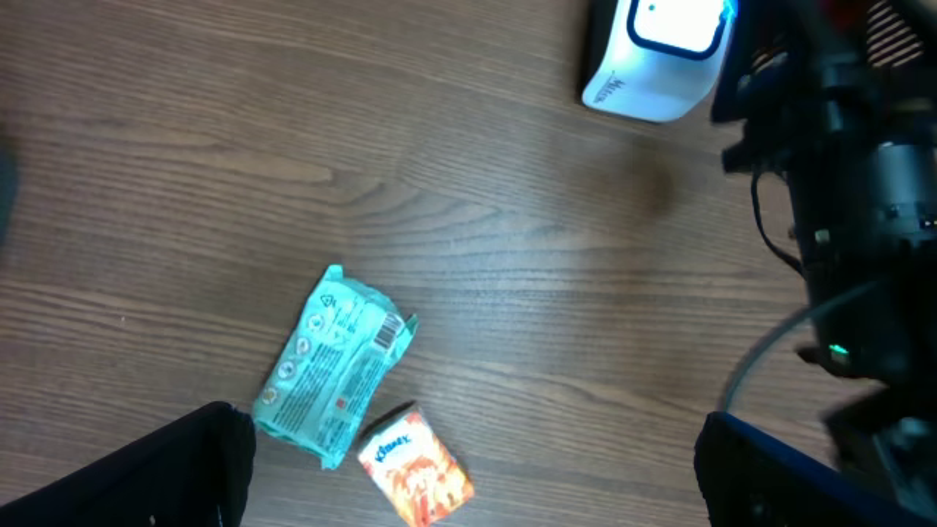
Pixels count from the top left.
is the teal packet left of the jaws

Yes

Along the gripper's pointing direction, would the teal packet lie beyond a 90 mm advance?

Yes

